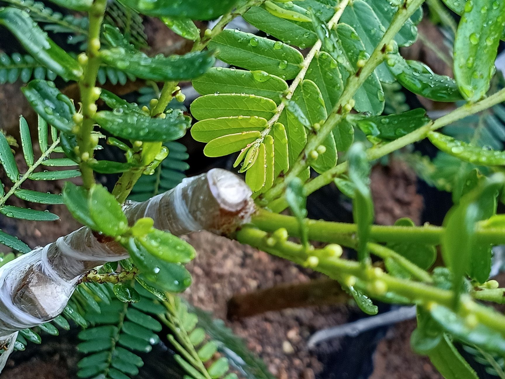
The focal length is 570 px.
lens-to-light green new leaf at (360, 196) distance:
126 mm
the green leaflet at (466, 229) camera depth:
117 mm
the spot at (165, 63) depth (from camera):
141 mm
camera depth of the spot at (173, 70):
138 mm
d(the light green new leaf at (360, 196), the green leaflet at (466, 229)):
23 mm
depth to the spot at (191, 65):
137 mm
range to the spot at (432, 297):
128 mm
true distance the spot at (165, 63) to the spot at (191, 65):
8 mm
